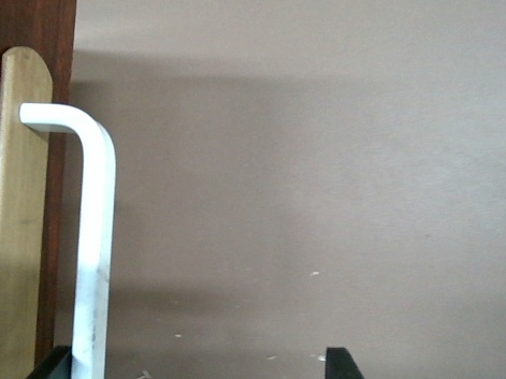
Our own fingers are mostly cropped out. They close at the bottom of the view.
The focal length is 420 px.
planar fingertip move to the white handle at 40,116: Left by 6 cm, up by 10 cm.
